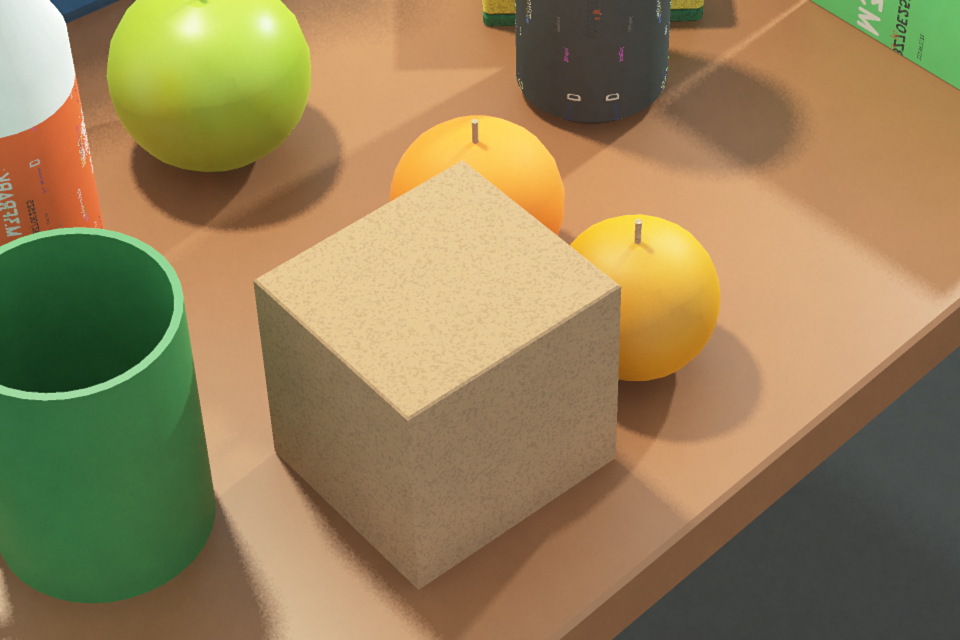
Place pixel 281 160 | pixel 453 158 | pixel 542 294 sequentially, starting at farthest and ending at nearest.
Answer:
pixel 281 160 → pixel 453 158 → pixel 542 294

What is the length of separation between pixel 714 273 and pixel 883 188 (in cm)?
12.3

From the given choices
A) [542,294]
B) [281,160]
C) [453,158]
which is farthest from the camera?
[281,160]

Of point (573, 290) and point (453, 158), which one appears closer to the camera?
point (573, 290)

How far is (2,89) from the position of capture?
80.6 centimetres

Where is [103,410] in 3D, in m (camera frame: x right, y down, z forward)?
(-0.120, 0.029, 0.753)

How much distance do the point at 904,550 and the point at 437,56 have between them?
1.00 m

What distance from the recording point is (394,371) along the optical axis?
30.34 inches

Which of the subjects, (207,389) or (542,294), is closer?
(542,294)

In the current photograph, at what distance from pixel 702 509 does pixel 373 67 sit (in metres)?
0.28

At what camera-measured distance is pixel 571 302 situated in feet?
2.60

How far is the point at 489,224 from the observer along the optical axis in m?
0.82

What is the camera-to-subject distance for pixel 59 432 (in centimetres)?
75.6

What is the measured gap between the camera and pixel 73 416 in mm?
751

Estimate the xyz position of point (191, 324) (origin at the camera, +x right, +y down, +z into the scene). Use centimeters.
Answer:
(-11.1, 0.2, 91.2)

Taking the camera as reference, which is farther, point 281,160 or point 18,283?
point 281,160

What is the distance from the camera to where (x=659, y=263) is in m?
0.85

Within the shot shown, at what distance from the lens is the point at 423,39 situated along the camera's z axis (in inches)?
40.49

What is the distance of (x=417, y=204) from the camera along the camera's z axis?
0.82 meters

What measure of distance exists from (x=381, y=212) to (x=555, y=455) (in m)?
0.10

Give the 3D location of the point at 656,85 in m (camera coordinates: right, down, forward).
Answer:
(0.073, -0.097, 0.983)

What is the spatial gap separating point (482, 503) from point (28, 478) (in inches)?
6.07

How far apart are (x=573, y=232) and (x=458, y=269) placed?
0.487 ft
